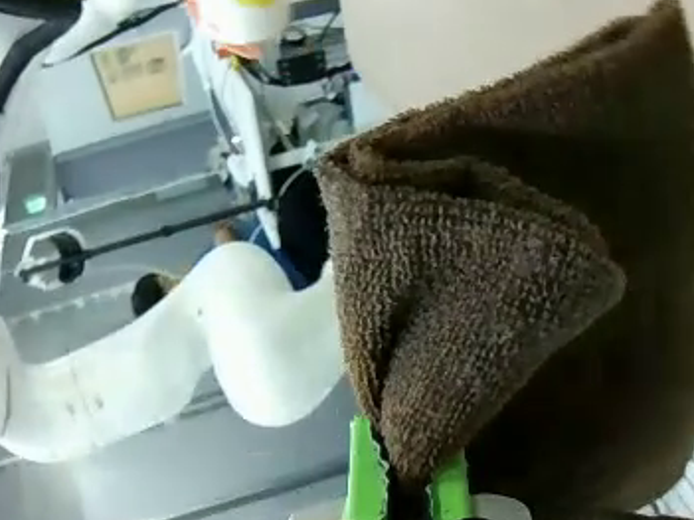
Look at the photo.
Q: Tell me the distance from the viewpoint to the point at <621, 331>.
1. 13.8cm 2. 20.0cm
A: 1
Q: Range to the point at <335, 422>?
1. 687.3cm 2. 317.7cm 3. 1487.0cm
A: 2
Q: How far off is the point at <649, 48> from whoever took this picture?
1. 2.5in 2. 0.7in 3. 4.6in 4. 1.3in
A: 3
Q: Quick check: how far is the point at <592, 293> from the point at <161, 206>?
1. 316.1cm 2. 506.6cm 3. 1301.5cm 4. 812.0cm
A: 2
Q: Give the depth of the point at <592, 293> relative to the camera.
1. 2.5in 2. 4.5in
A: 2
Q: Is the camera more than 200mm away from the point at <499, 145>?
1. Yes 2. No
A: 2
